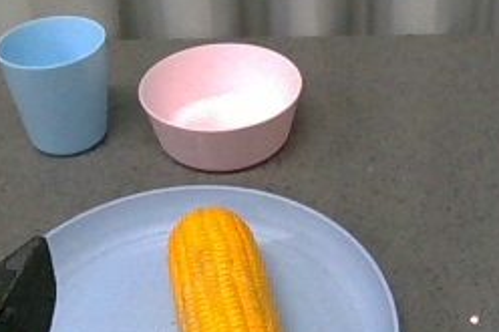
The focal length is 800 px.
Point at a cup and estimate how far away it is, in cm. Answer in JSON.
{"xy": [63, 69], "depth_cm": 54.6}
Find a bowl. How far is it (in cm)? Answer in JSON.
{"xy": [220, 99], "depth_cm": 63.9}
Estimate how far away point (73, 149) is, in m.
0.586
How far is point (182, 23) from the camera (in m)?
0.762
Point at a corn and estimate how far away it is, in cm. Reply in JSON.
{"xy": [228, 318], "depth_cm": 38.9}
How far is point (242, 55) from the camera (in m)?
0.644
